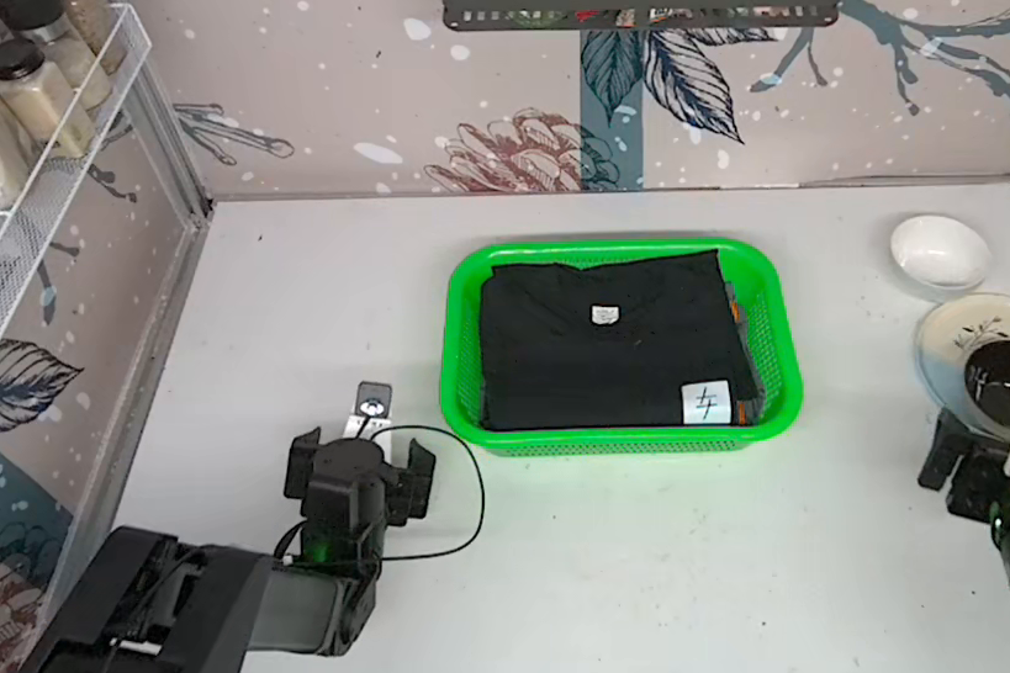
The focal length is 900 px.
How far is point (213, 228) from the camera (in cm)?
121.2
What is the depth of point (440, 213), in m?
1.237
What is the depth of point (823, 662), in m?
0.844
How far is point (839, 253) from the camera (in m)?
1.185
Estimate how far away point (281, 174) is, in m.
1.245
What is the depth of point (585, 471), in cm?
96.3
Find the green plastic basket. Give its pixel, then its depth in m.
(765, 279), 1.030 m
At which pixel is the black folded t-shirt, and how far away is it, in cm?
(628, 342), 101.3 cm
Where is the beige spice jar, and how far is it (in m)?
(49, 112), 0.784 m
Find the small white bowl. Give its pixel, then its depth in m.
(934, 252), 1.127 m
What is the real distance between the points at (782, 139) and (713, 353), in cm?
38.1
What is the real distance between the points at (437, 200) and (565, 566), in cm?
57.0
